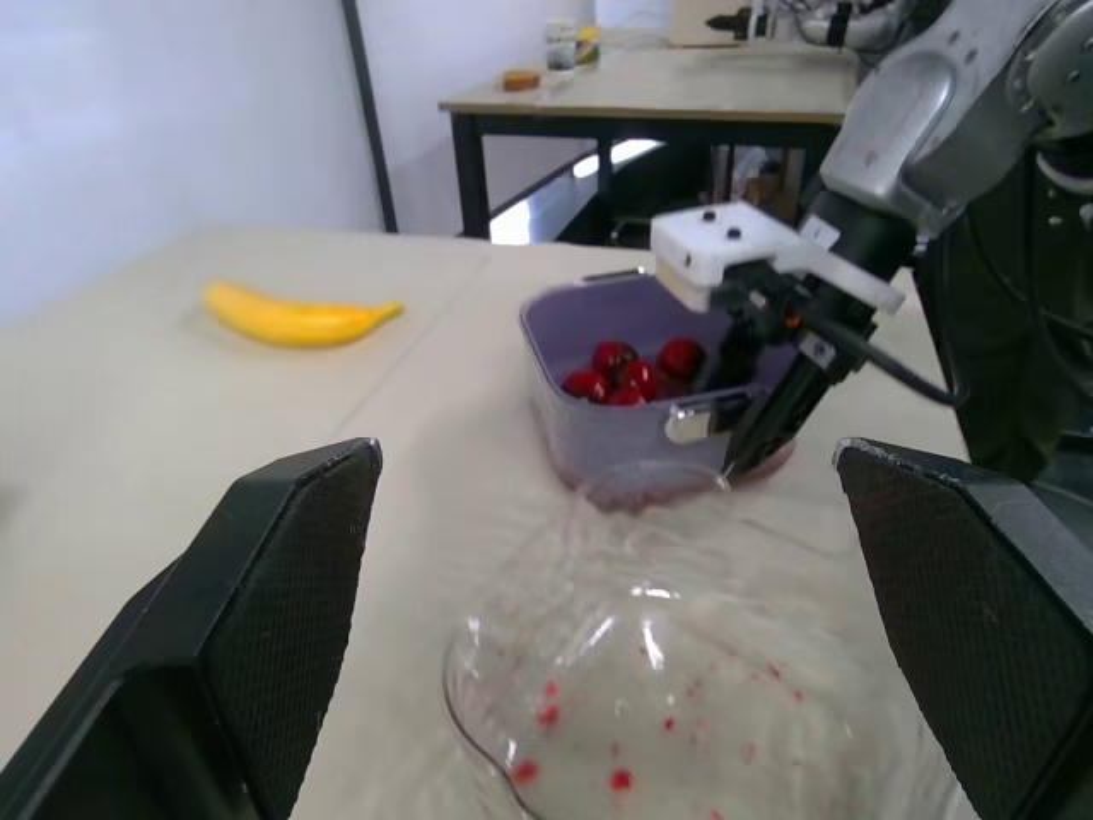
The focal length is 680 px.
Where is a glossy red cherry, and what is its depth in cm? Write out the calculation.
Position in the image: (590, 385)
Edges: (566, 379), (610, 391)
Size in the image = √((610 − 566)² + (391 − 379)²) = 46 px
Actual size ≈ 2.9 cm
Depth = focal length × actual size / size in the image = 680 × 2.9 / 46 = 42.9 cm
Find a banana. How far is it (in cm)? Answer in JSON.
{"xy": [282, 323], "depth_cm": 53.6}
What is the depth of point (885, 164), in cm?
27.1
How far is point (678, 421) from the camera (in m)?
0.33
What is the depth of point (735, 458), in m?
0.34
